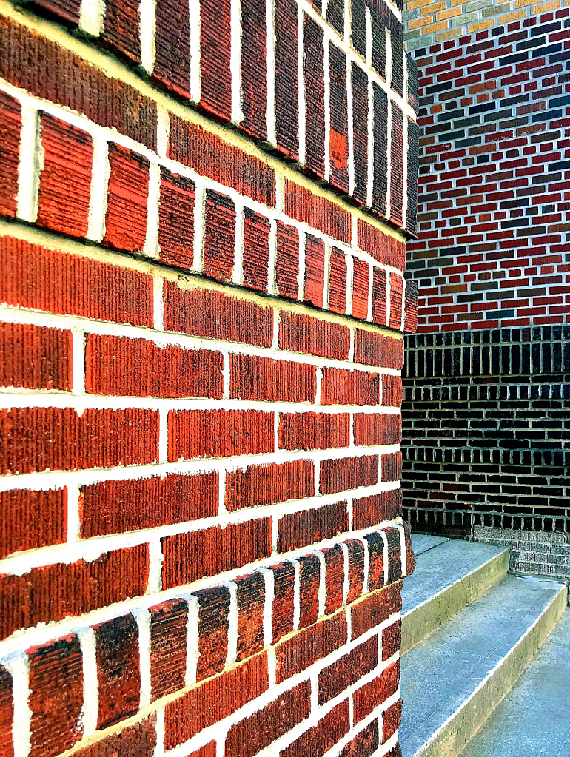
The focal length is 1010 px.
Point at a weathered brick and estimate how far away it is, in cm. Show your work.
Location: (146, 502)
Edge pixels: (81, 513), (217, 491)
Size in pixels = √((217 − 81)² + (513 − 491)²) = 138 px
True size ≈ 14.5 cm
Distance = focal length × true size / size in pixels = 1010 × 14.5 / 138 = 106.1 cm
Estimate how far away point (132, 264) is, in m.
1.055
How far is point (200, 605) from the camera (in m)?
1.091
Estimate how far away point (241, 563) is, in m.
1.156
